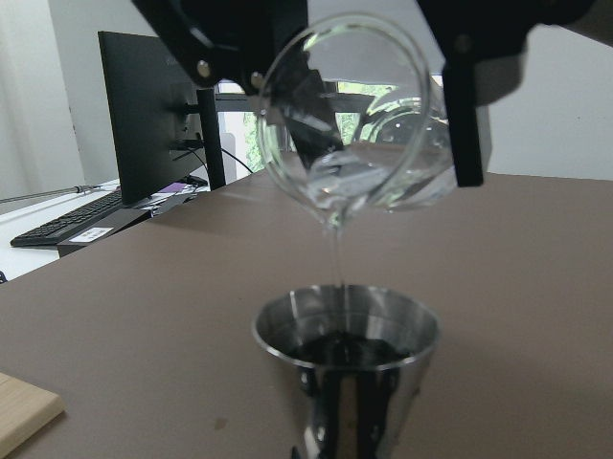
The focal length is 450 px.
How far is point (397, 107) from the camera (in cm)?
11.9
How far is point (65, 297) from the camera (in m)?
0.587
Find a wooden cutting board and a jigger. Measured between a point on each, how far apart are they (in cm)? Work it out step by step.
Wooden cutting board: pixel (29, 406), depth ≈ 37.1 cm
Jigger: pixel (350, 346), depth ≈ 11.4 cm
Gap in the image plane ≈ 27.0 cm
Depth gap = 37.1 - 11.4 = 25.7 cm
Total distance = √(gap in the image plane² + depth gap²) = √(27.0² + 25.7²) = 37.3 cm
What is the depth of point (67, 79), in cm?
207.2
